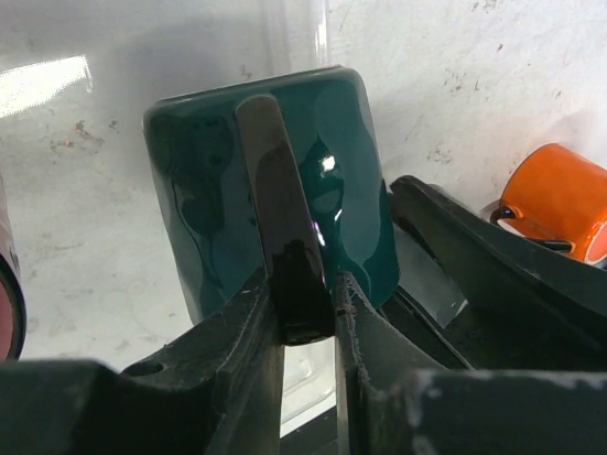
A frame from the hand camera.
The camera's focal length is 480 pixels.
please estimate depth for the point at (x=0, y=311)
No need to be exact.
11 centimetres.

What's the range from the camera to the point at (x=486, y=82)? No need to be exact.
33 centimetres.

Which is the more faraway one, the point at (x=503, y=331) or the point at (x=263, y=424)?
The point at (x=503, y=331).

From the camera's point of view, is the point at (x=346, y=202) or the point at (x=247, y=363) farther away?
The point at (x=346, y=202).

